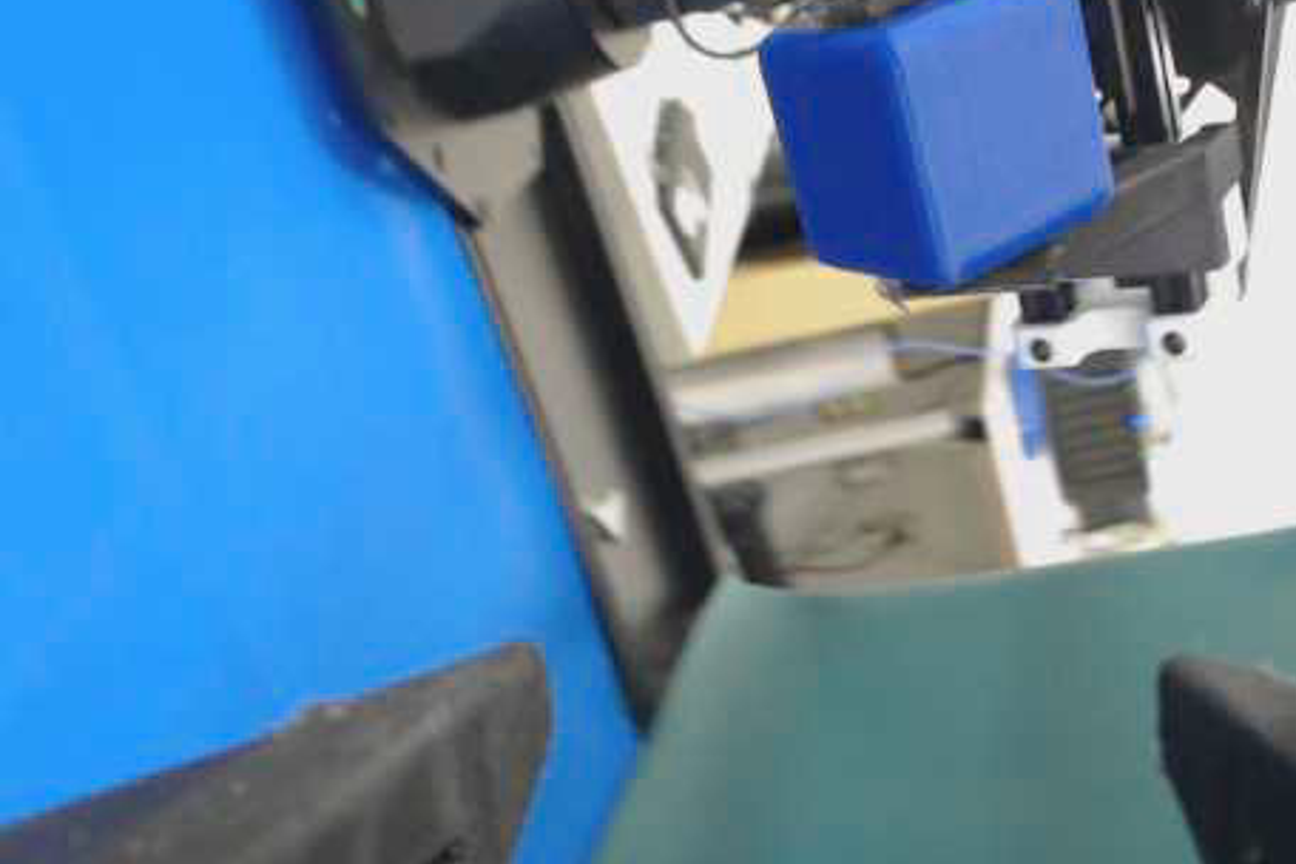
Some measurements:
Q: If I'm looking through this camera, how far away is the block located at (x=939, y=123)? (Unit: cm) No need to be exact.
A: 28 cm
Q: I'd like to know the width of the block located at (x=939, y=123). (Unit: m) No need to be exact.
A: 0.05 m
